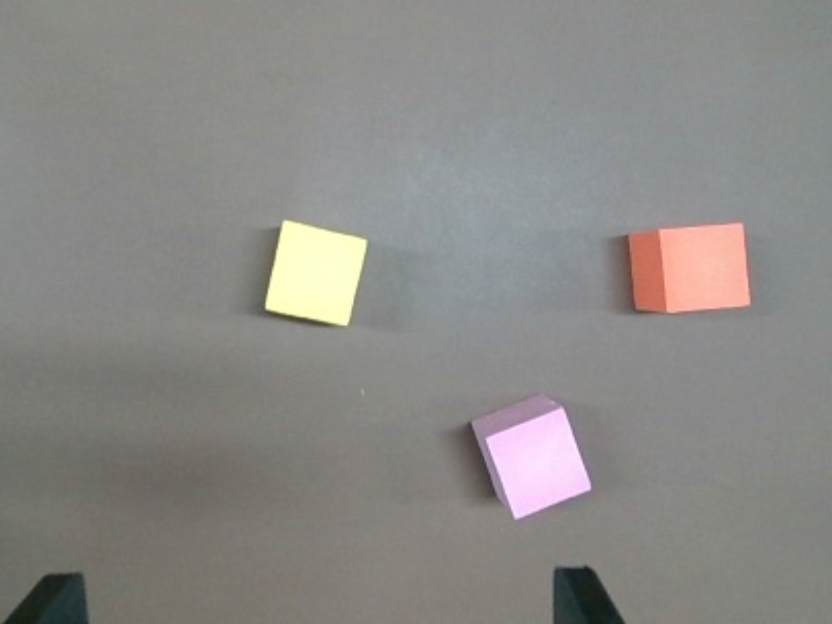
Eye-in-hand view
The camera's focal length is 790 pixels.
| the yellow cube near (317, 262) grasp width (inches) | 2.3 |
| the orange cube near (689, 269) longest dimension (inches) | 3.2 |
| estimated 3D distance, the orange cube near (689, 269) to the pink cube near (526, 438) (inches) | 6.5 |
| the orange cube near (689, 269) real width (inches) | 2.3 |
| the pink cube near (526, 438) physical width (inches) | 2.5 |
